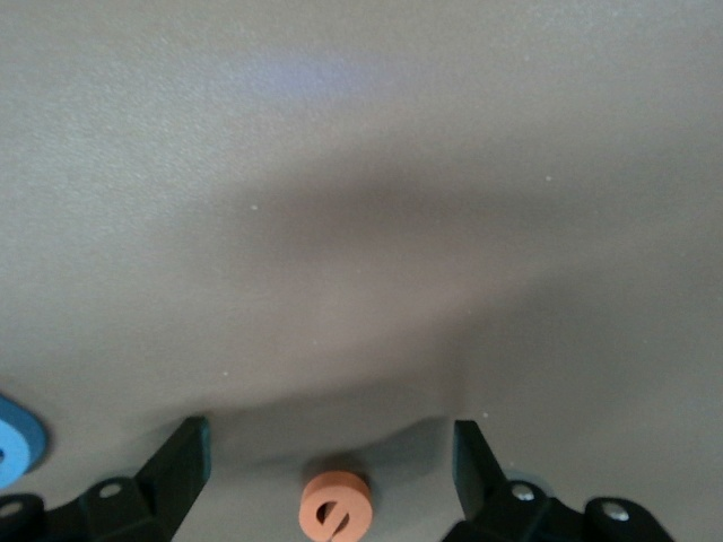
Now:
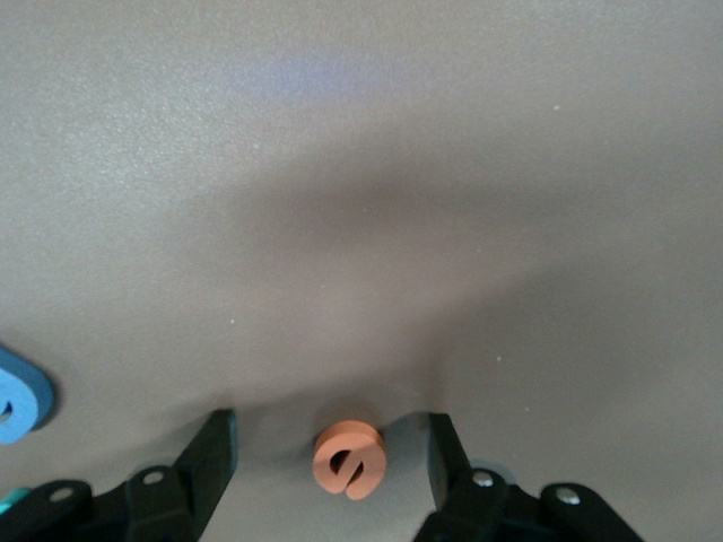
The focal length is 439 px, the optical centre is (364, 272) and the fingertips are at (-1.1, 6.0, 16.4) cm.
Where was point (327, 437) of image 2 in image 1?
[315, 488]
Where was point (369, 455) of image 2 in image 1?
[355, 506]
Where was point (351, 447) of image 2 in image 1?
[338, 499]
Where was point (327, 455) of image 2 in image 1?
[313, 506]
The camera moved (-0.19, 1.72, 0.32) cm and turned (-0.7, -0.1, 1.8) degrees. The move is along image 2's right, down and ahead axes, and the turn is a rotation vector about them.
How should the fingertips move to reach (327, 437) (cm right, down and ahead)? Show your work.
Match in image 1: (315, 488)
Lens distortion: small
With the camera's turn undone = (315, 488) rotated by (0.7, 0.1, -1.8) degrees = (323, 483)
Parallax in y = 483 − 437 = 46 px
Pixels from centre = 483 − 272 = 211 px
Depth = (focal length × move down − pixels from centre × move ahead) / parallax = (439 × 1.72 − 211 × 0.32) / 46 = (755.08 − 67.52) / 46 = 687.56 / 46 = 14.9 cm
Right of the camera = (x − centre x) × depth / focal length = (327 − 364) × 14.9 / 439 = -1.3 cm
Down from the camera = (y − centre y) × depth / focal length = (437 − 272) × 14.9 / 439 = 5.6 cm
Offset = (right, down, depth) − fingertips = (-1.3, 5.6, 14.9) − (-1.1, 6.0, 16.4) = (-0.2, -0.4, -1.5) cm
Would closing now pinch that exact spot? yes
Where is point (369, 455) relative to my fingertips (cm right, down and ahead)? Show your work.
Match in image 1: (355, 506)
Lens distortion: small
With the camera's turn undone = (355, 506) rotated by (0.7, 0.1, -1.8) degrees = (363, 499)
Parallax in y = 499 − 455 = 44 px
Pixels from centre = 499 − 272 = 227 px
Depth = (focal length × move down − pixels from centre × move ahead) / parallax = (439 × 1.72 − 227 × 0.32) / 44 = (755.08 − 72.64) / 44 = 682.44 / 44 = 15.5 cm
Right of the camera = (x − centre x) × depth / focal length = (369 − 364) × 15.5 / 439 = 0.2 cm
Down from the camera = (y − centre y) × depth / focal length = (455 − 272) × 15.5 / 439 = 6.5 cm
Offset = (right, down, depth) − fingertips = (0.2, 6.5, 15.5) − (-1.1, 6.0, 16.4) = (1.3, 0.5, -0.9) cm
Would closing now pinch that exact spot? yes
